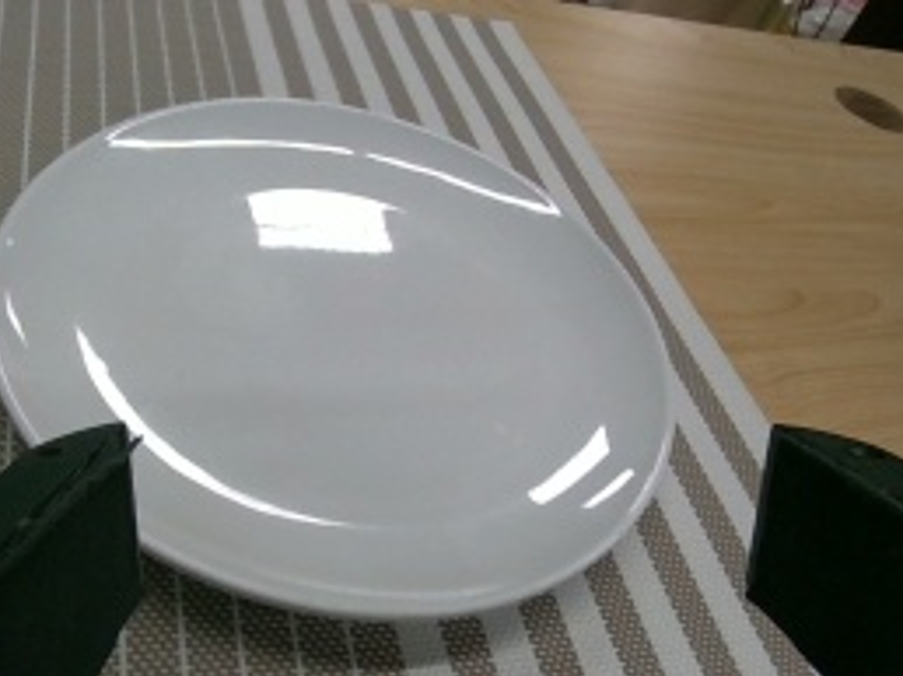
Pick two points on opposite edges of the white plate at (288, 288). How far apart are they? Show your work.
Actual span ≈ 19.2 cm
Edge pixels: (0, 229), (650, 489)
Span in the image = sqrt((650 - 0)^2 + (489 - 229)^2) = 700 px
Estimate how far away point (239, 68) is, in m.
0.32
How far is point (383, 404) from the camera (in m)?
0.23
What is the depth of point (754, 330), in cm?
29.5
